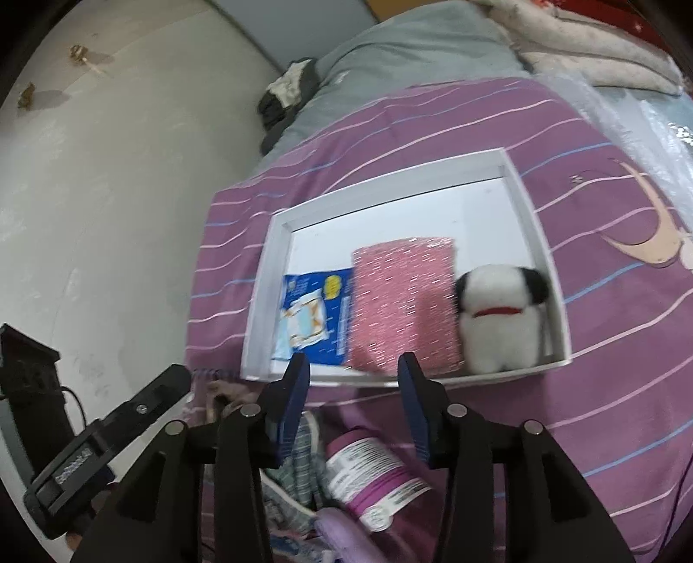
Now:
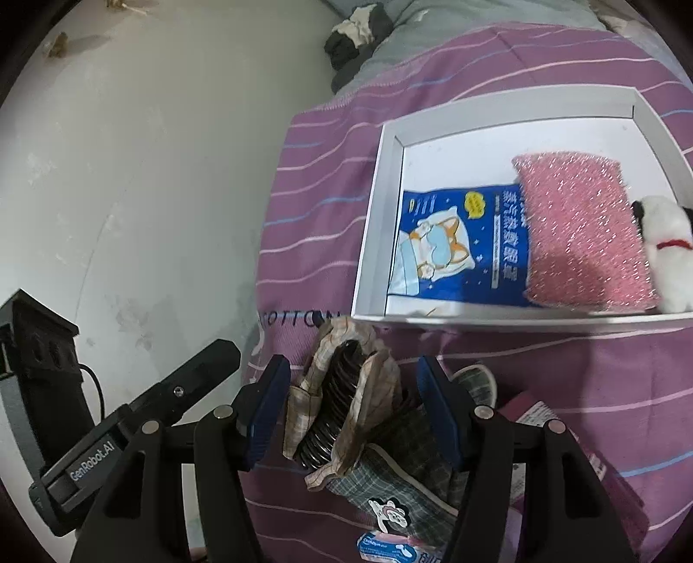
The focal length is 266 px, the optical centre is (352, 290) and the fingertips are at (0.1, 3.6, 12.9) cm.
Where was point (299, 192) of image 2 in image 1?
[216, 270]
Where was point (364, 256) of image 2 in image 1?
[251, 331]
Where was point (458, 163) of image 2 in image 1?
[328, 248]
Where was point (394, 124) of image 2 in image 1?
[281, 216]
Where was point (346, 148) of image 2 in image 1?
[248, 235]
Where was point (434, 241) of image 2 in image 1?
[301, 318]
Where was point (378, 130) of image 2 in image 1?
[270, 220]
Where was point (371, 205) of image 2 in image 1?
[258, 290]
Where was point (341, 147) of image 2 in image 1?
[246, 232]
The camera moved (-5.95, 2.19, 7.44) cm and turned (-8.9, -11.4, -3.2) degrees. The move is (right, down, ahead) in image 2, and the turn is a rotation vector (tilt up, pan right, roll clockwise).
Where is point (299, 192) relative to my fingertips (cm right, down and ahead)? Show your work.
In image 1: (216, 270)
Lens distortion: too large to triangulate
Depth by eye ≈ 29.9 cm
Right of the camera ≈ -6.4 cm
Down from the camera ≈ -11.8 cm
From the fingertips = (right, down, depth) - fingertips = (-6.4, -11.8, 29.9) - (0.1, 3.6, 12.9) = (-6.5, -15.4, 17.0) cm
Would closing now pinch that exact spot? no
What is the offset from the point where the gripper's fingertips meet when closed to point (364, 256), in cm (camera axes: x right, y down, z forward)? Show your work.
In image 1: (251, 331)
Lens distortion: too large to triangulate
Depth by eye ≈ 19.0 cm
Right of the camera = (x - centre x) * depth / focal length = (364 - 352) * 19.0 / 266 = 0.9 cm
Down from the camera = (y - centre y) * depth / focal length = (256 - 290) * 19.0 / 266 = -2.4 cm
From the fingertips = (right, down, depth) - fingertips = (0.9, -2.4, 19.0) - (0.1, 3.6, 12.9) = (0.8, -6.0, 6.1) cm
Would closing now pinch that exact spot? no
